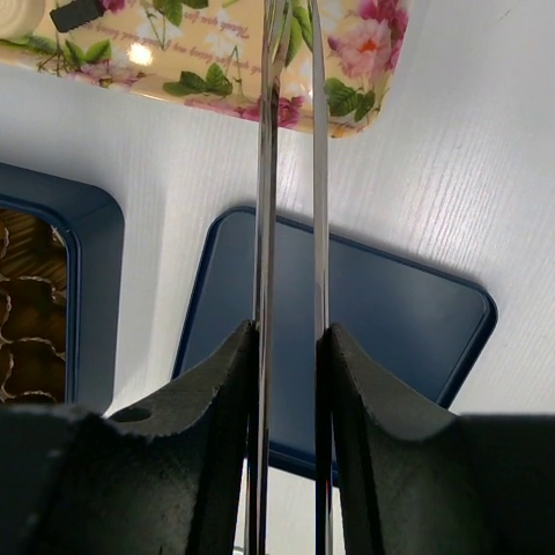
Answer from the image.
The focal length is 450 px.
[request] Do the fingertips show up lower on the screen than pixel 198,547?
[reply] no
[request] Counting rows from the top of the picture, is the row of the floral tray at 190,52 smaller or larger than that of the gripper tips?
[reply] smaller
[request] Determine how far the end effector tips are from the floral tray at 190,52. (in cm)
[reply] 17.4
